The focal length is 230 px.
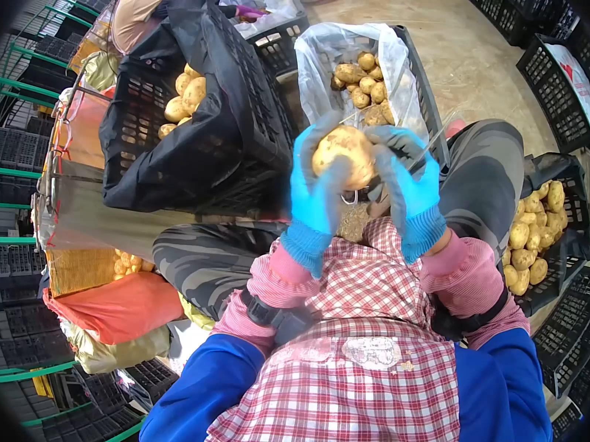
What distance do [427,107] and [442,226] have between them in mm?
393

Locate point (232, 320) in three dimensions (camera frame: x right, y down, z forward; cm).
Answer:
(-9.3, 14.8, 30.3)

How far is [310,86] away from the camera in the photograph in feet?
1.71

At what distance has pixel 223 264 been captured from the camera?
1.447ft

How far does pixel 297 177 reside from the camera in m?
0.25

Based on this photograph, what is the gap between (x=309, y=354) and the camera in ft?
0.69

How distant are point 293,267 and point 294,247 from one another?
1.12 inches

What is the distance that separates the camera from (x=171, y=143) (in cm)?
27.7

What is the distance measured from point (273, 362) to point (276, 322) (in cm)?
8.9

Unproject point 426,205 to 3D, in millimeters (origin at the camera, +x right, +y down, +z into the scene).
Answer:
(142, -17, 216)

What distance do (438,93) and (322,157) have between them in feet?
2.51

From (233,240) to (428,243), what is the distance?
405 mm

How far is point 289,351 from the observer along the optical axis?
22.2cm

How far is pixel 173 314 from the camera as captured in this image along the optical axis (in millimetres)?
882

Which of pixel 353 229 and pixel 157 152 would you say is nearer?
pixel 157 152

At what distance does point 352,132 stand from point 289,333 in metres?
0.27

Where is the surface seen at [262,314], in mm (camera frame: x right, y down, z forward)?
(-45, 130, 294)

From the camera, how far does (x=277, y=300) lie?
0.29 metres

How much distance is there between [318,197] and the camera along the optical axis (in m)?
0.23
